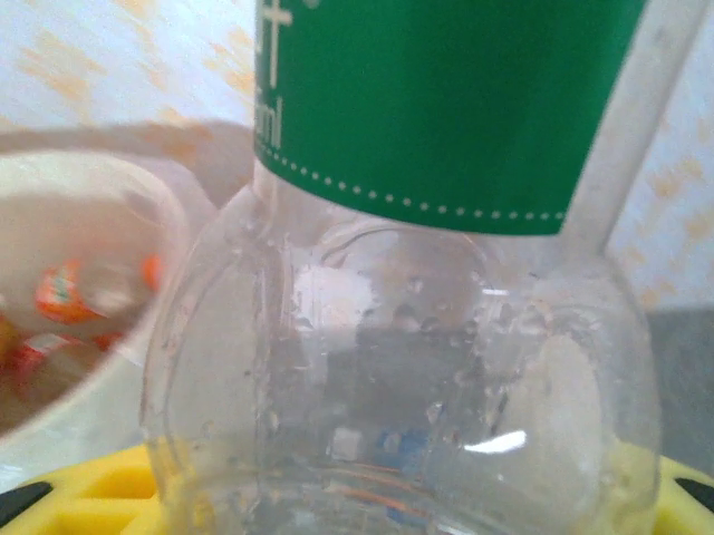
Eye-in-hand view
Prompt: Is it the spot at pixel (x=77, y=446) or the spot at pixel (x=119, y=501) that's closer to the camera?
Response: the spot at pixel (x=119, y=501)

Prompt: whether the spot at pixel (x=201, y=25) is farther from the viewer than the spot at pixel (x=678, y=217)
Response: no

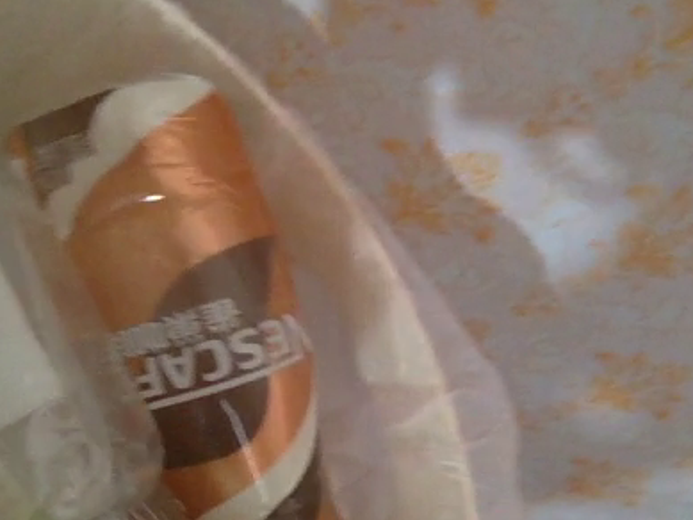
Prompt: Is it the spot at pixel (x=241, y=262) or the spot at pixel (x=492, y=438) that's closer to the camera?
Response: the spot at pixel (x=241, y=262)

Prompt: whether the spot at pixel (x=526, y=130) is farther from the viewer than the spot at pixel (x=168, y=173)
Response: yes

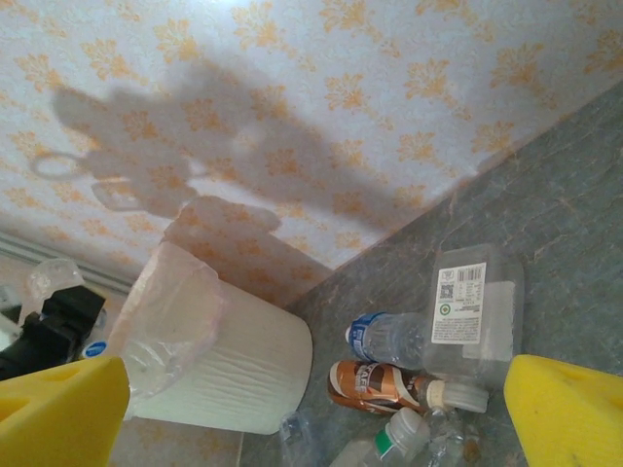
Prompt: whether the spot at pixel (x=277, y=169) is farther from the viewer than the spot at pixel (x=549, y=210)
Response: yes

